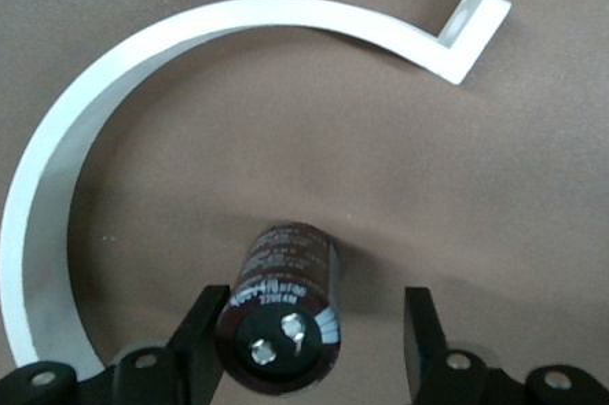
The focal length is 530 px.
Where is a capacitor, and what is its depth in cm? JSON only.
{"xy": [279, 342], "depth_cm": 12.4}
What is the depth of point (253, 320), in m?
0.123
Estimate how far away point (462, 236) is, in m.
0.167
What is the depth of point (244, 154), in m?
0.162
